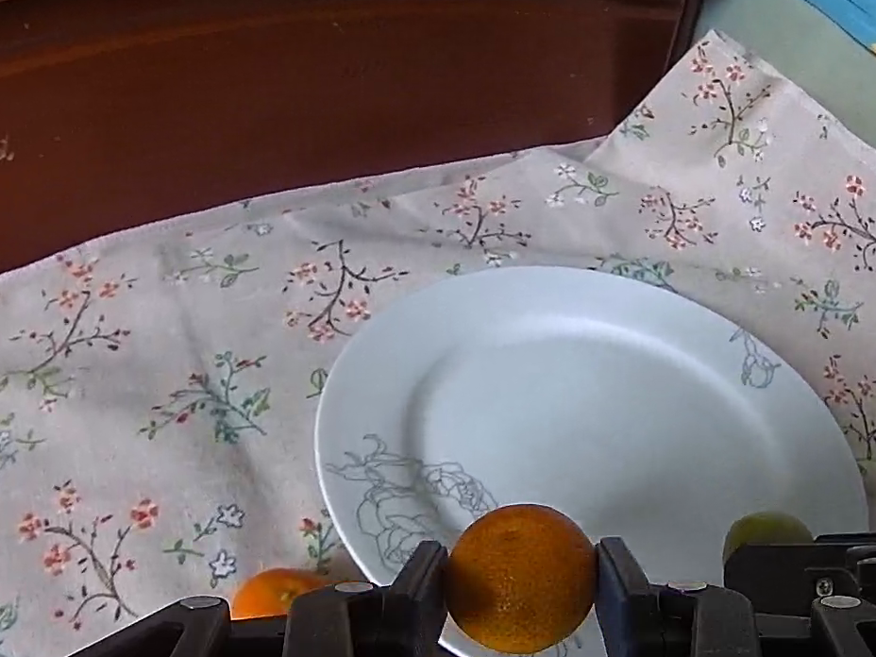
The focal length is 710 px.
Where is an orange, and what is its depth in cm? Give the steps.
Location: (522, 571)
Edges: (520, 505), (520, 654)
Apparent size = 654 - 505 = 149 px
Actual size ~ 3.1 cm
Distance from the camera = focal length * actual size / apparent size = 710 * 3.1 / 149 = 14.8 cm
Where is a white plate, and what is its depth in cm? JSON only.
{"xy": [611, 401], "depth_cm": 28.1}
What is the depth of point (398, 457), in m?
0.235
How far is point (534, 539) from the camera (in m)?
0.140
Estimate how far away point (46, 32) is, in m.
0.202
